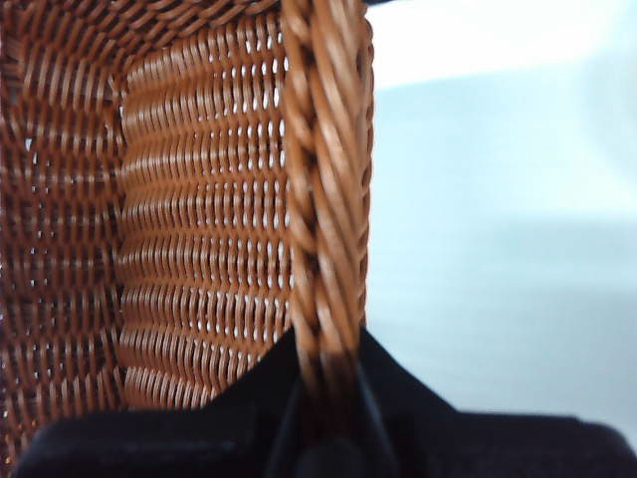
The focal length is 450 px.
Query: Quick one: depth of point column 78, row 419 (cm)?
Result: 5.7 cm
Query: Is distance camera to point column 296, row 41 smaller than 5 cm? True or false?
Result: false
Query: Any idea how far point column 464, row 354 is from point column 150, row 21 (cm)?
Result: 24.6 cm
